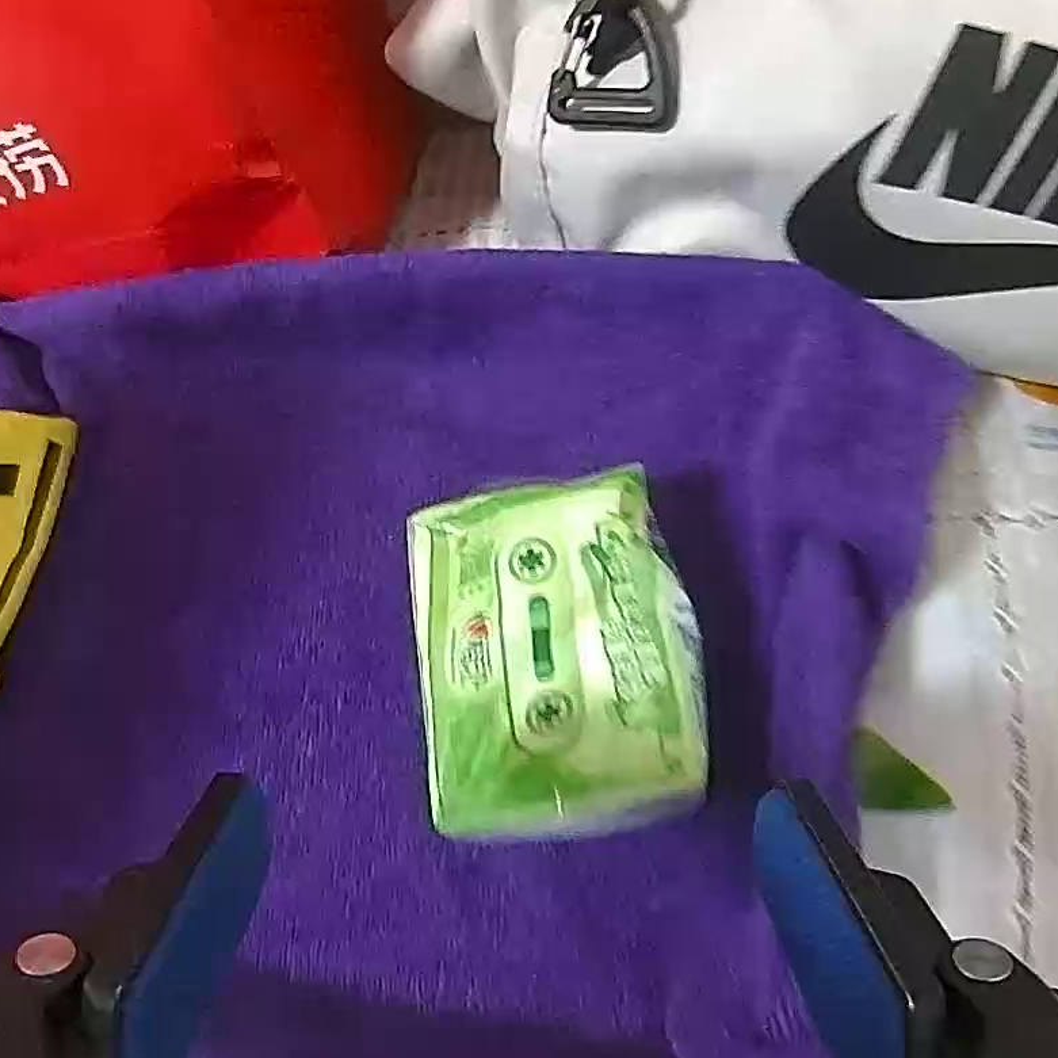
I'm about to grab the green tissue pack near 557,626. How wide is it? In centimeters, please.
Approximately 5.7cm.

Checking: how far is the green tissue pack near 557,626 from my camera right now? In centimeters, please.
Its depth is about 16.8cm.

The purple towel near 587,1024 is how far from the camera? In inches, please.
6.0in, roughly.

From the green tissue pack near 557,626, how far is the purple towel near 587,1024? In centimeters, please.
Around 8.4cm, point to point.

